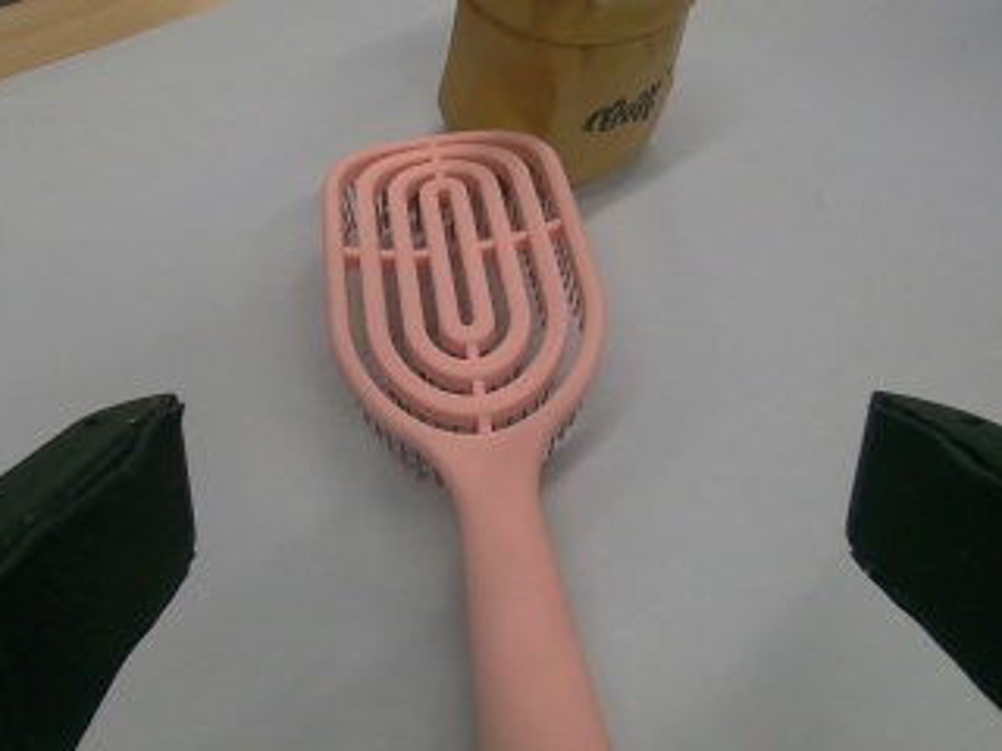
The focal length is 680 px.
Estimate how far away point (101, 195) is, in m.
0.247
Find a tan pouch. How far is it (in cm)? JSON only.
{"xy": [562, 64], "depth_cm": 20.7}
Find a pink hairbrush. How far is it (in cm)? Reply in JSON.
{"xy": [464, 286], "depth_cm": 19.3}
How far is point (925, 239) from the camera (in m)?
0.248
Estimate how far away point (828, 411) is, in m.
0.207
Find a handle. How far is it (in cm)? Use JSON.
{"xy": [537, 705], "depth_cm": 13.3}
